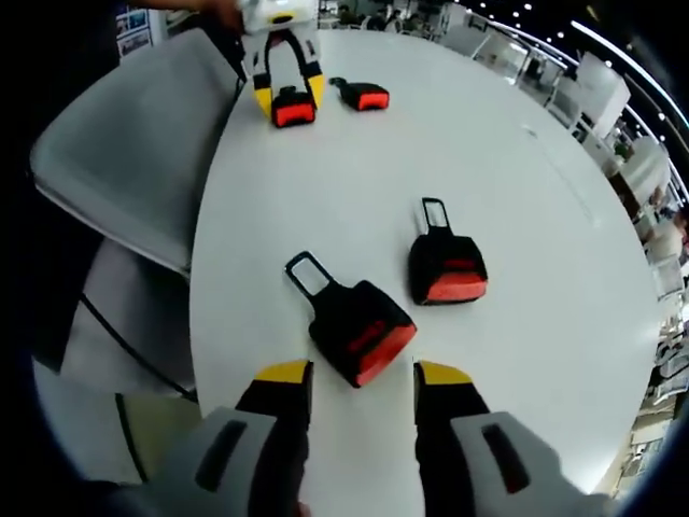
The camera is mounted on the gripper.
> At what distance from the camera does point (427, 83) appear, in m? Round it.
Close to 0.36 m.
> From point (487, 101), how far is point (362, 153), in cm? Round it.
Just about 45 cm.
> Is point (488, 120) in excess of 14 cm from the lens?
Yes.
